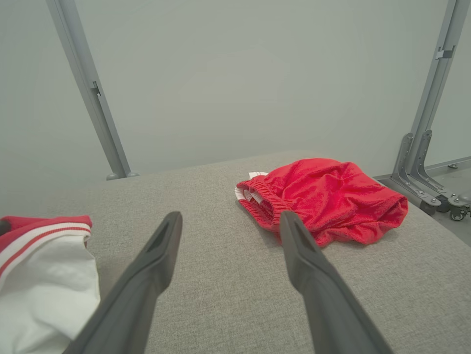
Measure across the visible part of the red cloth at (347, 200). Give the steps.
Physical size: about 17.2 cm
Edge pixels: (244, 206), (405, 197)
Size in pixels = sqrt((405 - 244)^2 + (206 - 197)^2) = 161 px
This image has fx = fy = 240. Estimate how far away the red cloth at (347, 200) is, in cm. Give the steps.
Distance from the camera = focal length * physical size / size in pixels = 240 * 17.2 / 161 = 25.6 cm
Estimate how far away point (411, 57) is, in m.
0.698
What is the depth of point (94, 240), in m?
0.286
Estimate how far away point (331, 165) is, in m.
0.299
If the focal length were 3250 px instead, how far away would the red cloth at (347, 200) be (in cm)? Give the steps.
Distance from the camera = focal length * physical size / size in pixels = 3250 * 17.2 / 161 = 347.2 cm
